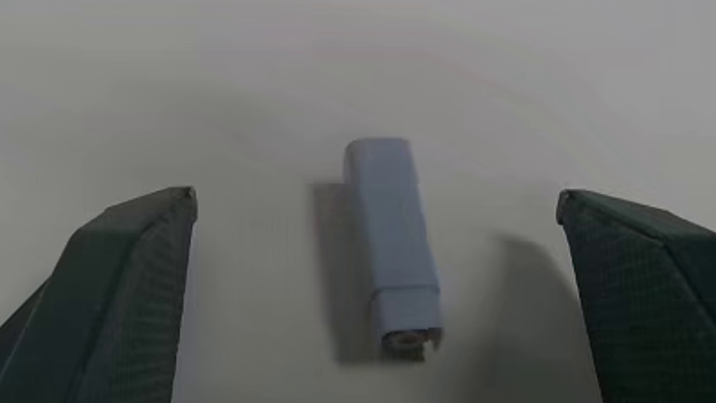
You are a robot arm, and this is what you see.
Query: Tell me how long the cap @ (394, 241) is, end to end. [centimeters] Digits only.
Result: 3.3
